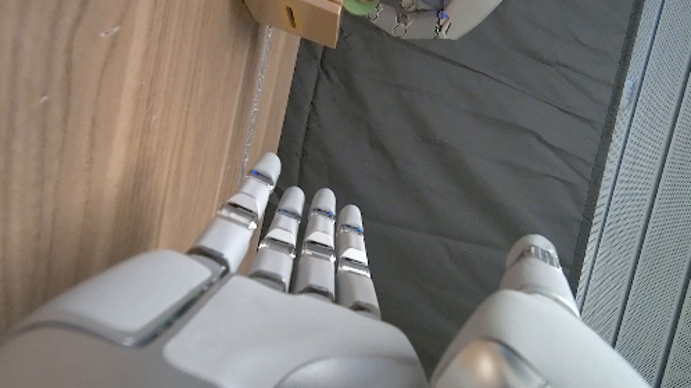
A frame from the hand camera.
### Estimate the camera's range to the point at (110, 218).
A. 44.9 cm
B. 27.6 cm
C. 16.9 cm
C

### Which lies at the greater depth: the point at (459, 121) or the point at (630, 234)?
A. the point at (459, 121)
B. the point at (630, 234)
B

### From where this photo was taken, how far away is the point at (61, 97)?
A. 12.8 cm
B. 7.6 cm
A

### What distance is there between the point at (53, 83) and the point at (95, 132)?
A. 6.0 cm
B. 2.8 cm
B

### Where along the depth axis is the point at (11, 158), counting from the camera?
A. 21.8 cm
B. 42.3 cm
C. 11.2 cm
C

